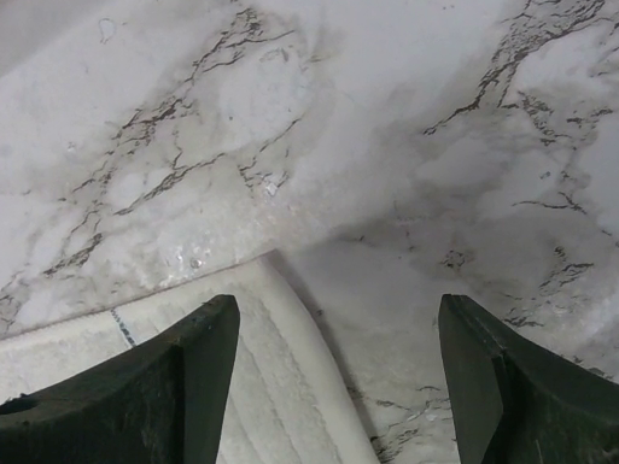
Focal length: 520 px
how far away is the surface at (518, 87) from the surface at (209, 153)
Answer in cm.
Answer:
Estimated: 10 centimetres.
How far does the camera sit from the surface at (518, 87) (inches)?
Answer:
The depth is 6 inches.
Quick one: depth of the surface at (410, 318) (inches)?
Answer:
Around 7 inches.
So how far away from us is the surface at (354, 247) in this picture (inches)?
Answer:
Close to 7 inches.
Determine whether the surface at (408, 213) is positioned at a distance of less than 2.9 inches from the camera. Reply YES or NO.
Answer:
NO
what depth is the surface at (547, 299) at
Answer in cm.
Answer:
Depth: 16 centimetres.
